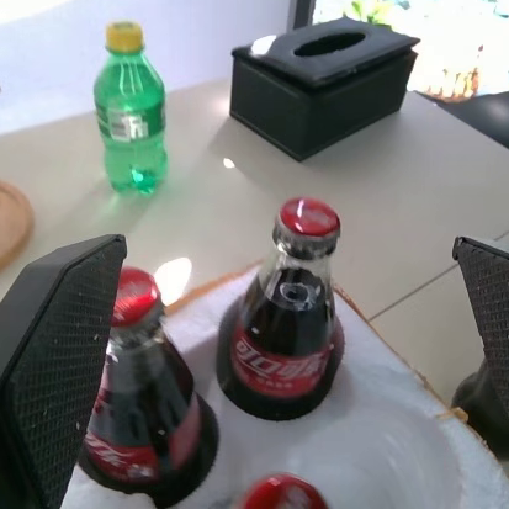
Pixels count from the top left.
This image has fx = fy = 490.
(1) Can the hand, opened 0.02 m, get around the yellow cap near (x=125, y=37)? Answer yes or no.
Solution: no
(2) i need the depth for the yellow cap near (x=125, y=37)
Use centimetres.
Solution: 42.4 cm
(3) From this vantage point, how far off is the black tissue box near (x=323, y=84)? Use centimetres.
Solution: 53.1 cm
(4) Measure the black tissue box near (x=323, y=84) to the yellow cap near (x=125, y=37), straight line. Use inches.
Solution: 8.6 in
